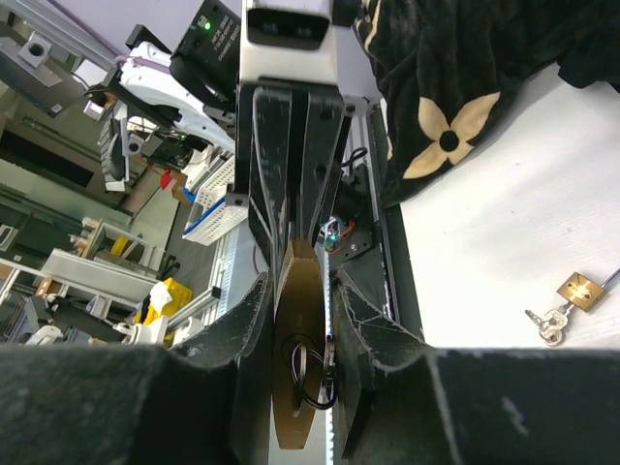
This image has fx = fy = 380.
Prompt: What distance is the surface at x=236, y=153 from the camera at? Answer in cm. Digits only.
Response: 24.4

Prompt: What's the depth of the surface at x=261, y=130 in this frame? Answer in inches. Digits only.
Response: 8.3

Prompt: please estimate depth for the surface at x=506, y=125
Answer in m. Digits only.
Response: 0.510

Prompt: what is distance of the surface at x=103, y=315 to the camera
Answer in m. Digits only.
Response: 3.591

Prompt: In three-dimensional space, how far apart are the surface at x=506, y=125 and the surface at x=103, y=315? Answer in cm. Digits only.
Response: 392.3

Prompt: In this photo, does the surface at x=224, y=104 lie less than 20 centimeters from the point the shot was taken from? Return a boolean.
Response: False

